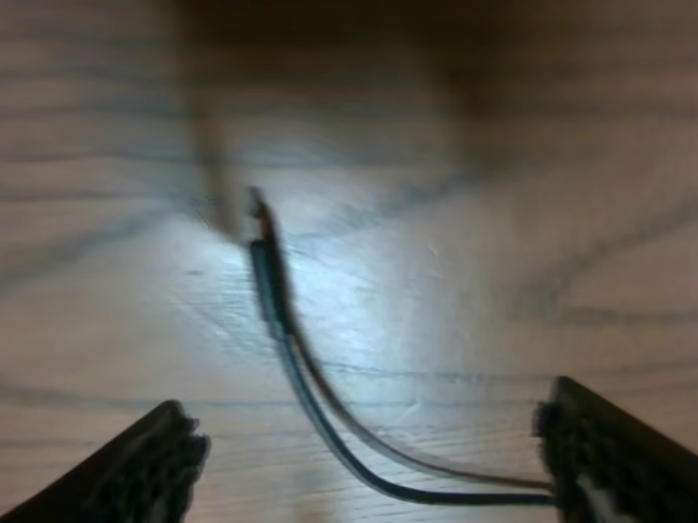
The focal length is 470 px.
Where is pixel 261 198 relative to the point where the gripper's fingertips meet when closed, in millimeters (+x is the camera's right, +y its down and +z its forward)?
(-24, -51, 30)

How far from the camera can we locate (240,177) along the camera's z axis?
0.400 feet

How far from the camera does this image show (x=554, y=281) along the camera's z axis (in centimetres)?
14.4

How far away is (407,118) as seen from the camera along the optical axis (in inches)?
4.65

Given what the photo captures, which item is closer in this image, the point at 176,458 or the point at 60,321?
the point at 176,458

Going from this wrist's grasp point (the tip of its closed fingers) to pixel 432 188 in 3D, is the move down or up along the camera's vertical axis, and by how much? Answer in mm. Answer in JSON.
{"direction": "up", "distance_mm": 54}

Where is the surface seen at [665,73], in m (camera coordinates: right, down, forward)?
(0.080, -0.047, 0.117)

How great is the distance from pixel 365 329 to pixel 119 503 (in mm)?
90

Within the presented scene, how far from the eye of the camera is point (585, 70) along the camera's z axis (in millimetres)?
116

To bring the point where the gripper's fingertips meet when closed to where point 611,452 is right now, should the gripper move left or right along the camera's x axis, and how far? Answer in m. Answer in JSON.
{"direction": "right", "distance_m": 0.039}

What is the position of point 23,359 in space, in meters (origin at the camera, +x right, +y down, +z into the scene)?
(-0.099, 0.030, 0.143)

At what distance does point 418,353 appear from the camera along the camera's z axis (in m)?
0.153

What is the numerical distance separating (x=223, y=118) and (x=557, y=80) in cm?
8.3

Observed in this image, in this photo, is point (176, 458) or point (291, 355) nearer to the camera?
point (176, 458)

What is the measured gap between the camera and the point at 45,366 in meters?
0.145

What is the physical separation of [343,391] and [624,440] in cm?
9.8

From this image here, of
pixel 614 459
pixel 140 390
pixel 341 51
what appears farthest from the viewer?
pixel 140 390

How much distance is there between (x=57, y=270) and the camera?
13.0 cm

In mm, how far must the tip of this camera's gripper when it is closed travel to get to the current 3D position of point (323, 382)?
62

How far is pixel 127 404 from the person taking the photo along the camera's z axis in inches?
6.05

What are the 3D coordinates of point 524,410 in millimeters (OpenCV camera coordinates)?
(63, 53, 169)

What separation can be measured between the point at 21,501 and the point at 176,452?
5.25 inches

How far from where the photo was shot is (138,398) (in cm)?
15.3

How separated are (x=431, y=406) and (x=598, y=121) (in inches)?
4.07

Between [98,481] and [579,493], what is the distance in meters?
0.077

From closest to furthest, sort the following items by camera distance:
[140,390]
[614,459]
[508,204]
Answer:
[614,459] < [508,204] < [140,390]
